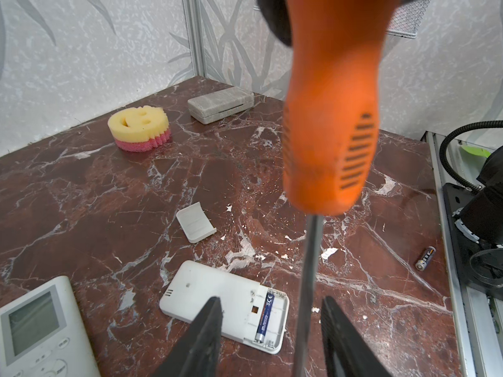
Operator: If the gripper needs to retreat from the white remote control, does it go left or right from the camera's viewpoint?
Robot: Right.
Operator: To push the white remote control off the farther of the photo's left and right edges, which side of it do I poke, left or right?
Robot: Left.
